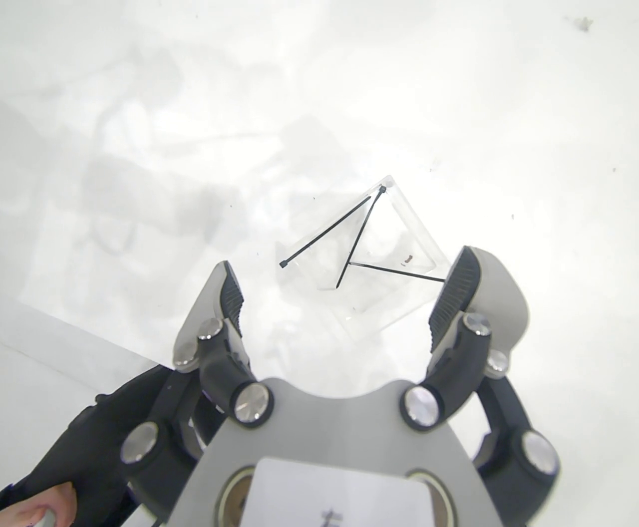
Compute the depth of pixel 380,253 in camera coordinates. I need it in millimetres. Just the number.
203
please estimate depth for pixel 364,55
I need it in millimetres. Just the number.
179
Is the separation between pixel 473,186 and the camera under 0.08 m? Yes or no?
no
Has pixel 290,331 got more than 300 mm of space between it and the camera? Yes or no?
no
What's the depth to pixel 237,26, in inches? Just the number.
7.3
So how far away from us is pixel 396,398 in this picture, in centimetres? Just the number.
6.1
